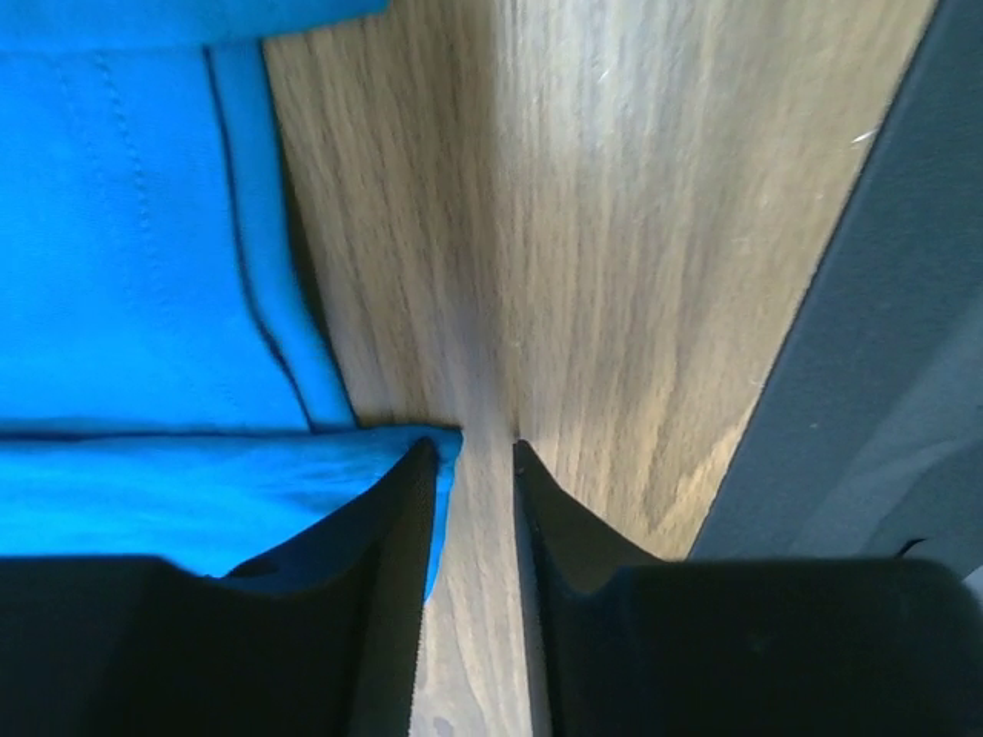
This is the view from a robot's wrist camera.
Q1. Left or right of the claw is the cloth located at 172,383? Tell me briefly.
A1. Left, no doubt.

